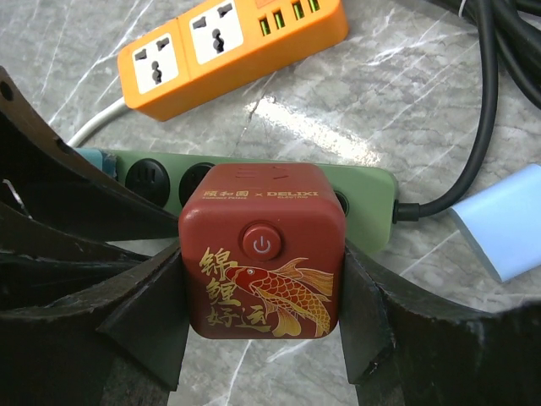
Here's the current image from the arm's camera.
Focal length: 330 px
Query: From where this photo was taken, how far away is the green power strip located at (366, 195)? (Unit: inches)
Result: About 7.3 in from the camera.
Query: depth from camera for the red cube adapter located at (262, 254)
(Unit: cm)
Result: 11.0 cm, roughly.
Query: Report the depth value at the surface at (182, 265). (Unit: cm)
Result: The depth is 12.0 cm.
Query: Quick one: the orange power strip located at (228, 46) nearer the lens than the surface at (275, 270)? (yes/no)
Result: no
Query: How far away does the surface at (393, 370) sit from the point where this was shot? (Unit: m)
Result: Maybe 0.070 m.
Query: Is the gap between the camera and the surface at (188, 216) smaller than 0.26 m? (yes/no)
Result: yes
